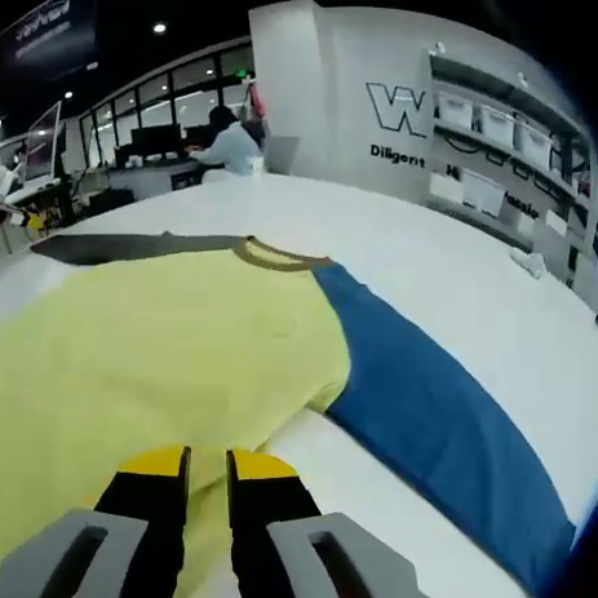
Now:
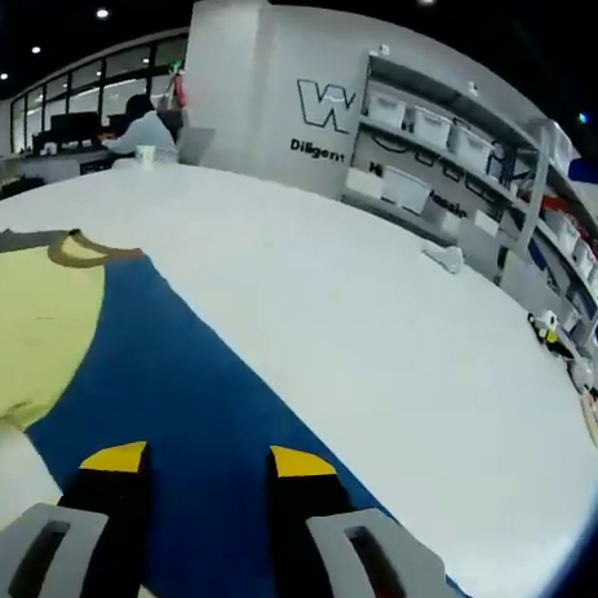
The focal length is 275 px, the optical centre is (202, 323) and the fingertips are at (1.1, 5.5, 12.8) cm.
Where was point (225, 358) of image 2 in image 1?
[444, 355]
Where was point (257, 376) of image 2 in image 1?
[467, 372]
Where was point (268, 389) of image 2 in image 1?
[477, 383]
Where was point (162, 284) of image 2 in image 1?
[363, 289]
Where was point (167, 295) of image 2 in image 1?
[372, 298]
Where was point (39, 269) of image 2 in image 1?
[238, 270]
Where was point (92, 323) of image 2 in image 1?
[335, 322]
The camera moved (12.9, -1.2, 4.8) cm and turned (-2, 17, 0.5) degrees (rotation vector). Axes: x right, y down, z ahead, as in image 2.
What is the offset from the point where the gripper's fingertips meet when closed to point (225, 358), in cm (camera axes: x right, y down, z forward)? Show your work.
In image 1: (444, 355)
Lens distortion: too large to triangulate
Depth ~ 18.6 cm
Right of the camera = (x - centre x) * depth / focal length = (225 - 202) * 18.6 / 275 = 1.6 cm
Down from the camera = (y - centre y) * depth / focal length = (358 - 323) * 18.6 / 275 = 2.4 cm
From the fingertips = (right, down, depth) - fingertips = (1.6, 2.4, 18.6) - (1.1, 5.5, 12.8) = (0.5, -3.1, 5.8) cm
If I closed now, would that point be between the fingertips? no
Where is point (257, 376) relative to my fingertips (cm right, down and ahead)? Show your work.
In image 1: (467, 372)
Lens distortion: too large to triangulate
Depth ~ 17.8 cm
Right of the camera ~ 3.7 cm
Down from the camera ~ 3.5 cm
From the fingertips = (right, down, depth) - fingertips = (3.7, 3.5, 17.8) - (1.1, 5.5, 12.8) = (2.6, -2.0, 5.0) cm
If I closed now, would that point be between the fingertips? no
